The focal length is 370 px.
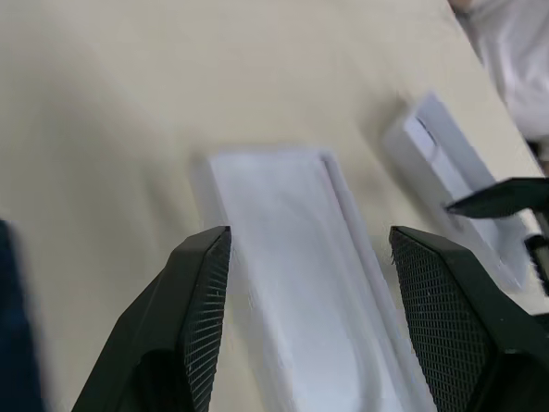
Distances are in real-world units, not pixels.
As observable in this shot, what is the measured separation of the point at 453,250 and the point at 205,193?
0.453 feet

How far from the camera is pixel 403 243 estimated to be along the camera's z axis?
96 mm

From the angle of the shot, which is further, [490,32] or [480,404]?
[490,32]

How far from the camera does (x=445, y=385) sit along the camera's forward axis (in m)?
0.072

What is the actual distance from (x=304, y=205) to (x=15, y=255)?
0.148 meters

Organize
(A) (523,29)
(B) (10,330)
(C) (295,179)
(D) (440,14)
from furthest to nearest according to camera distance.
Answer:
(A) (523,29) > (D) (440,14) > (C) (295,179) > (B) (10,330)

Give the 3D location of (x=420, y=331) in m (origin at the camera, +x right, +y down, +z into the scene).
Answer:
(0.034, 0.029, 0.084)

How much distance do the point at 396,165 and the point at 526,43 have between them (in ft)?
2.391

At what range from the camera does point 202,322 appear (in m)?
0.070

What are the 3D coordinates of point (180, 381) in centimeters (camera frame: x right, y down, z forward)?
(-1.6, 3.0, 6.1)

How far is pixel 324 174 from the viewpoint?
0.819 ft

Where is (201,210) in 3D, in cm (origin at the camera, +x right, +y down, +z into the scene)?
(-3.7, 0.3, 18.8)

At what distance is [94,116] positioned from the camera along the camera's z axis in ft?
0.573

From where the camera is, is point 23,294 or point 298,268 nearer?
point 23,294

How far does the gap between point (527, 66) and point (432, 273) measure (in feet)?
3.049

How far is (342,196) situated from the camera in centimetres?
25.0

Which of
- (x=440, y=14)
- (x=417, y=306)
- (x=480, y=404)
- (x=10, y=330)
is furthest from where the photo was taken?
(x=440, y=14)

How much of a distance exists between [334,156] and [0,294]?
0.206m

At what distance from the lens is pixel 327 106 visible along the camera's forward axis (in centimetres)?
28.3

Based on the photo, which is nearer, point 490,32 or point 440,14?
point 440,14

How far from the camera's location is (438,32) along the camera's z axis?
49.6 cm

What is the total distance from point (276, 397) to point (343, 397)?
4.2 cm

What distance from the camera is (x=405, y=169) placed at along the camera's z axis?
303 mm
